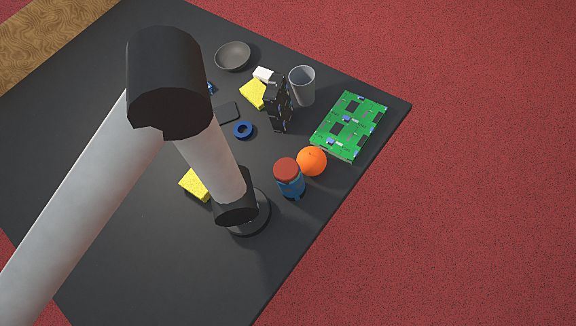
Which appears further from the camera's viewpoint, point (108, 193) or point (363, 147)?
point (363, 147)

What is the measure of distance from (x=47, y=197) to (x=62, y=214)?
29.41 inches

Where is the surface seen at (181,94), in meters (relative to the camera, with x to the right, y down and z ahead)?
(-0.127, -0.082, 0.386)

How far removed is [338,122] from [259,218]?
36.1cm

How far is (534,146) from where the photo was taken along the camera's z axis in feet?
5.896

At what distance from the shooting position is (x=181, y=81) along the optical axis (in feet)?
1.256

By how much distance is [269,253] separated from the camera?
831 millimetres

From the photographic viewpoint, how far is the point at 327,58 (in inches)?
92.34

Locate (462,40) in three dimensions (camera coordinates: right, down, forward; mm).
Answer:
(1192, -835, 2216)

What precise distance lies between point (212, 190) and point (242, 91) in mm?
498

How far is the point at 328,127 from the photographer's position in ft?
3.121

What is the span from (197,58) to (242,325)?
0.617 meters

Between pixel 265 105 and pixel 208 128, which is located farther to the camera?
pixel 265 105

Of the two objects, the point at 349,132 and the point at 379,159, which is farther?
the point at 379,159

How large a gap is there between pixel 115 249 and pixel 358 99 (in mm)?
820

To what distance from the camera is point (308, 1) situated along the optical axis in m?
2.665

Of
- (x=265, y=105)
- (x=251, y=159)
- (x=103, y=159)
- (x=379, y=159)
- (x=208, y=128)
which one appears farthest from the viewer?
(x=379, y=159)

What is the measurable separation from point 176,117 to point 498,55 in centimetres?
235.7

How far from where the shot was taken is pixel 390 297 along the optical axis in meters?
1.572

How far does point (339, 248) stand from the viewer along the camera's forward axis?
1719mm

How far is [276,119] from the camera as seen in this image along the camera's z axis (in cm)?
93.1

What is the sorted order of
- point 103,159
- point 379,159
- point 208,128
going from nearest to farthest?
point 103,159
point 208,128
point 379,159

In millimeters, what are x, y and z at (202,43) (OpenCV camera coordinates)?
(-325, -455, 1240)
